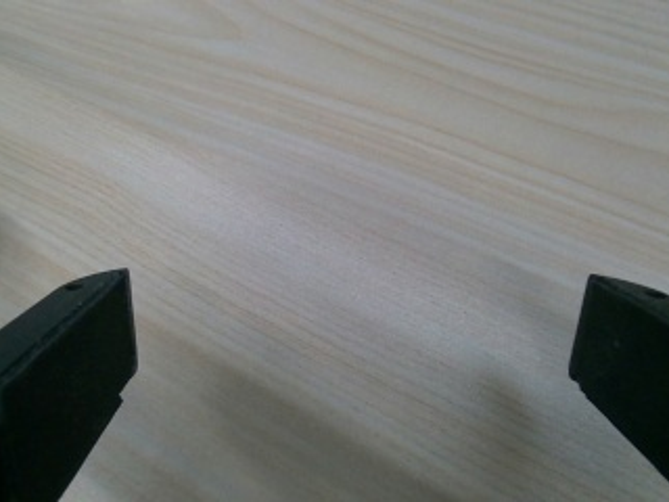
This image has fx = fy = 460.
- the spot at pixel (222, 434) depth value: 10.7 cm.
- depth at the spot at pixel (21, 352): 5.5 cm.
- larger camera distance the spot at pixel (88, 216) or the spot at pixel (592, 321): The spot at pixel (88, 216).
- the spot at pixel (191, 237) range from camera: 13.0 cm.
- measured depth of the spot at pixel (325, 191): 13.8 cm.
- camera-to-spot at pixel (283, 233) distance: 13.1 cm.
